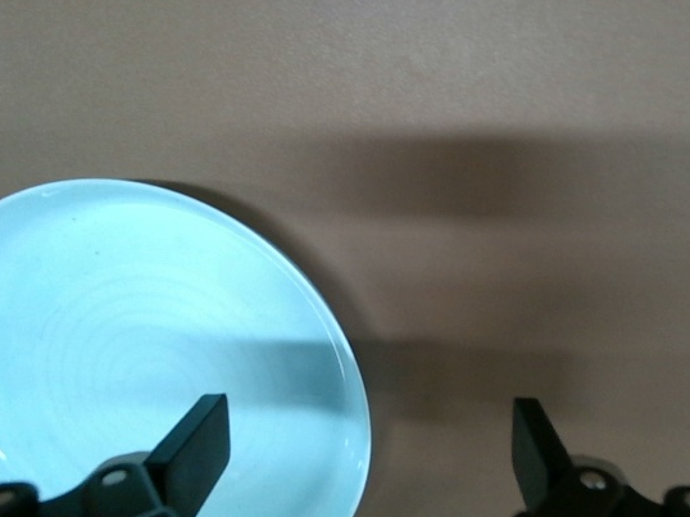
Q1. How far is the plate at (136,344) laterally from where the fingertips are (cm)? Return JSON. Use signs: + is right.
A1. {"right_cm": -9.9}

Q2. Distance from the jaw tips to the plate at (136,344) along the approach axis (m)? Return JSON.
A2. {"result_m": 0.038}

